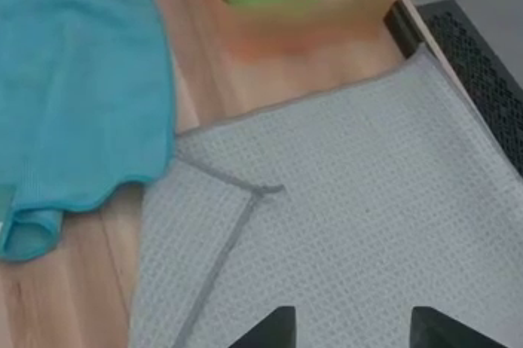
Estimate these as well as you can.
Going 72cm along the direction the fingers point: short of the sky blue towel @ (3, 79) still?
nope
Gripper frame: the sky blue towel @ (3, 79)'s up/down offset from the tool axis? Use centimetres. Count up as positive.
4.1
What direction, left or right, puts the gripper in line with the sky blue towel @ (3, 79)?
left
